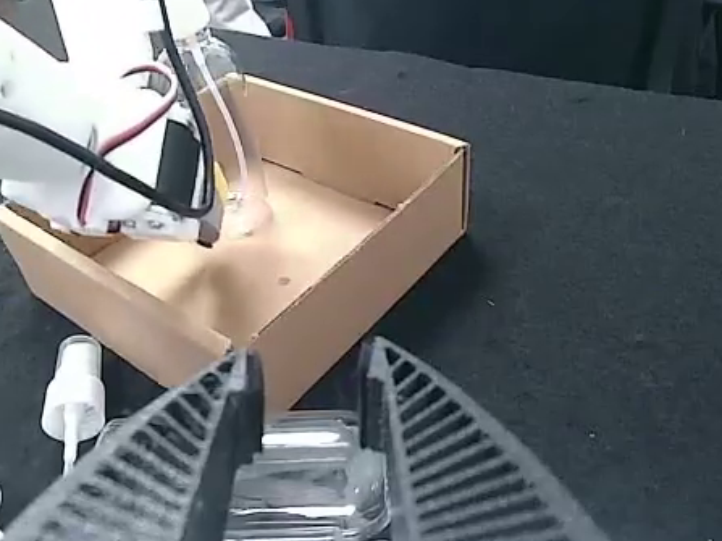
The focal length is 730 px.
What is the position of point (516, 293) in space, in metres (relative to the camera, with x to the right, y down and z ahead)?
(0.066, 0.010, 0.315)

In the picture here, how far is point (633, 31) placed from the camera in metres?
0.588

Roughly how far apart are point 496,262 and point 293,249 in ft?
0.338

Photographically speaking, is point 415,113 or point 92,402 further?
point 415,113

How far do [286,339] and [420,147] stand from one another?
0.384ft

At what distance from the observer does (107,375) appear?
0.327 m

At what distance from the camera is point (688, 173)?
362mm

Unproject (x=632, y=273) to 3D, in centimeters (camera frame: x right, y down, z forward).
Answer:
(11.6, 0.1, 31.7)

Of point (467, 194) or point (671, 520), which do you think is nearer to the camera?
point (671, 520)

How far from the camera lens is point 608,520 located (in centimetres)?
24.6

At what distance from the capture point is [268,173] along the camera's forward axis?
419 millimetres

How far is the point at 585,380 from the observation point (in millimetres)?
279

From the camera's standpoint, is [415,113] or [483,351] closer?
[483,351]

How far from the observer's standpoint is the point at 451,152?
326 millimetres

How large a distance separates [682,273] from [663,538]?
0.122 m

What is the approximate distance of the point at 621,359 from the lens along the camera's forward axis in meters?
0.285

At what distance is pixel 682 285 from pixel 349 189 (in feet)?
0.557

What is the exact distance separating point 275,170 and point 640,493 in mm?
260

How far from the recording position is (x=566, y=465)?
260mm

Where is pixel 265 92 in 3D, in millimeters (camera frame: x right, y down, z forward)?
(-52, -96, 391)

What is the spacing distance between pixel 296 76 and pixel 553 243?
23.8cm
